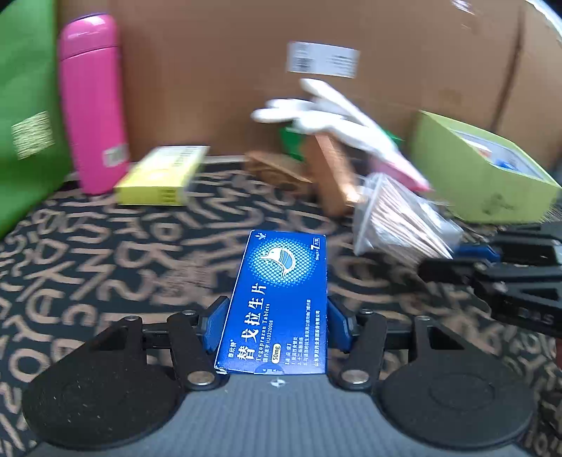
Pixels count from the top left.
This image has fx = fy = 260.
<question>Say the depth of the large cardboard box @ (228, 88).</question>
<answer>10.6 inches</answer>
<question>Kindly provide the distance between the yellow box @ (162, 175) and the spot at (476, 173).</question>
<answer>13.6 inches</answer>
<question>I'd like to know the distance between the blue medicine box @ (281, 299) and the dark mat @ (105, 253).</question>
<answer>6.1 inches</answer>
<question>What distance separates the blue medicine box @ (281, 299) from the camera?</question>
<answer>5.4 inches</answer>
<question>Work out how far the yellow box @ (162, 175) is from the camera's viewpoint.</question>
<answer>9.3 inches</answer>
<question>In this picture, how far from the camera is the open light-green carton @ (481, 175)?</question>
<answer>9.0 inches</answer>
<question>Please tell me the depth of the white glove @ (330, 112) as seen from the camera.</question>
<answer>9.8 inches</answer>
<question>How much distance lies between the pink bottle @ (93, 105) and the spot at (290, 349), point to point?</question>
<answer>10.9 inches</answer>
